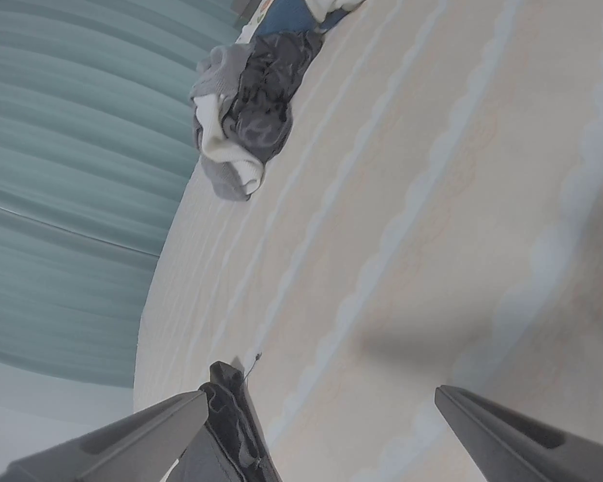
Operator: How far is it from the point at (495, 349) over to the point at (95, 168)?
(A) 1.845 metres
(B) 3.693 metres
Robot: (A) 1.845 metres
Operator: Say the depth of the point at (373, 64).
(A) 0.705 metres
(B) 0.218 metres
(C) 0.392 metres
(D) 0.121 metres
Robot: (B) 0.218 metres
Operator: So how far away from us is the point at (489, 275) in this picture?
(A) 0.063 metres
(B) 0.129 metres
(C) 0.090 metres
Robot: (C) 0.090 metres
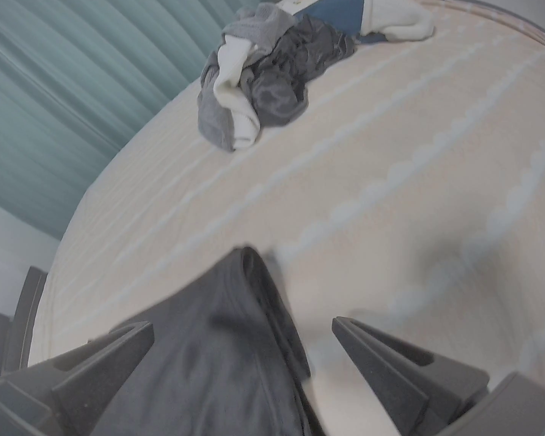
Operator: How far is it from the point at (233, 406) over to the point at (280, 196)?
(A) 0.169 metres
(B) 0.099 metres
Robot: (A) 0.169 metres
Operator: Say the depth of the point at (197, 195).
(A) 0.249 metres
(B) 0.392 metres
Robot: (A) 0.249 metres
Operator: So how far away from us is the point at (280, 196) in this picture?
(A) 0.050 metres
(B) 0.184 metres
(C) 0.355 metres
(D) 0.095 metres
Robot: (B) 0.184 metres
